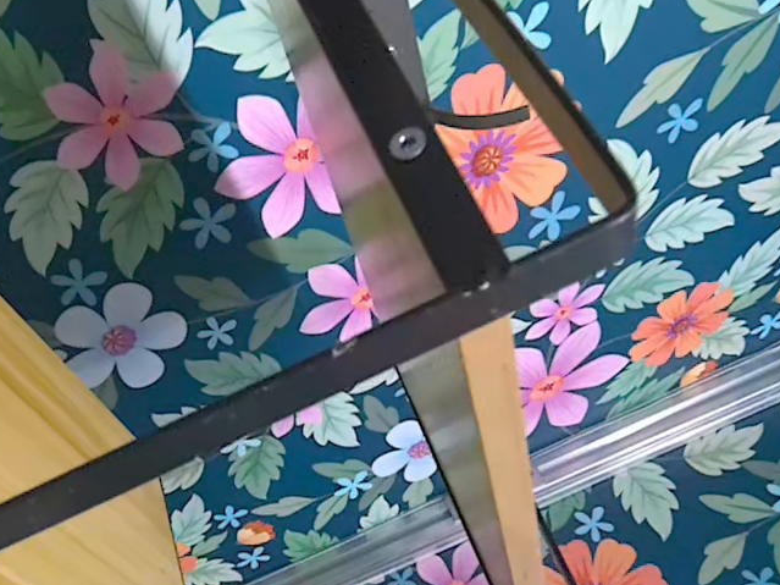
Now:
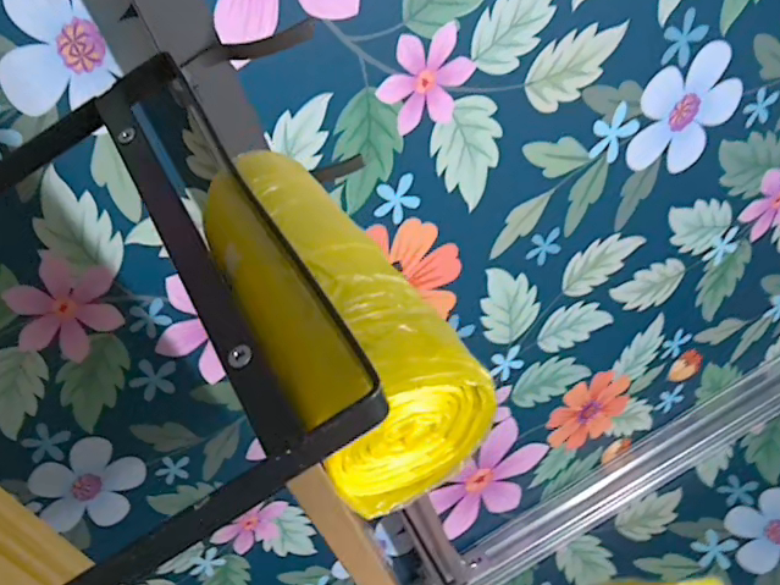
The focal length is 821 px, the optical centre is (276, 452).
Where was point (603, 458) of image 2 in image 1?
[683, 380]
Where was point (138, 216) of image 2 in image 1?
[217, 10]
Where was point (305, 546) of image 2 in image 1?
[348, 437]
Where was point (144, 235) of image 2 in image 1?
[221, 36]
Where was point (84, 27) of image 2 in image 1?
out of view
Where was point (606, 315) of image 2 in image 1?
[727, 215]
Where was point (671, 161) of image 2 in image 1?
out of view
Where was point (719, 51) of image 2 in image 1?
out of view
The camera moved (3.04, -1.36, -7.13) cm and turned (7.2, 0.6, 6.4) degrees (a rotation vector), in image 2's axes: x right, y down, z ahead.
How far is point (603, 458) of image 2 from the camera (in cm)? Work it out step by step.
Same point in image 1: (683, 380)
Lens distortion: small
Without the rotation = (683, 380) rotated by (-7.2, -0.6, -6.4) degrees = (665, 439)
Parallax in x = 665 − 603 = 62 px
Pixels from centre = 665 − 276 = 389 px
Depth = (focal length × move right − pixels from centre × move ahead) / parallax = (821 × 3.04 − 389 × (-7.13)) / 62 = (2495.84 − (-2773.57)) / 62 = 5269.41 / 62 = 85.0 cm
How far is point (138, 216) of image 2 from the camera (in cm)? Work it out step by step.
Same point in image 1: (217, 10)
Lens distortion: small, but non-square pixels can throw off triangulation
Estimated depth ≈ 50.8 cm
